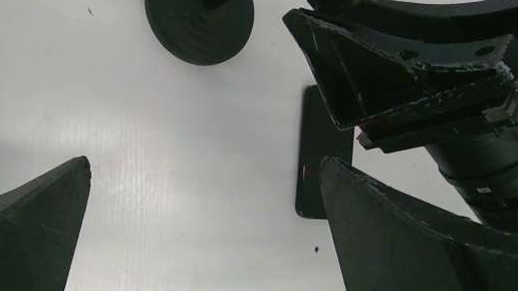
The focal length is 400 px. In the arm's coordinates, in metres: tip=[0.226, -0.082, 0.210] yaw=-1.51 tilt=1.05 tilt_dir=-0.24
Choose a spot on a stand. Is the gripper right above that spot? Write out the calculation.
Stand: pixel (199, 4)
Spot straight below the gripper: (95, 161)
Error right in the picture ≈ 0.087 m
Error up in the picture ≈ 0.145 m
Picture right, in the arm's axes = (cos(yaw), sin(yaw)) = (cos(-1.51), sin(-1.51)) = (0.061, -0.998)
Picture up, in the arm's axes = (-sin(yaw), cos(yaw)) = (0.998, 0.061)
Move = error right · picture right + error up · picture up = 0.087 · (0.061, -0.998) + 0.145 · (0.998, 0.061) = (0.150, -0.078) m
Goal = tip + move = (0.226, -0.082) + (0.150, -0.078) = (0.376, -0.160) m
Distance to move = √(0.150² + (-0.078)²) = 0.169 m
Lined up (within 0.02 m)? 0.169 ≥ 0.02, so no
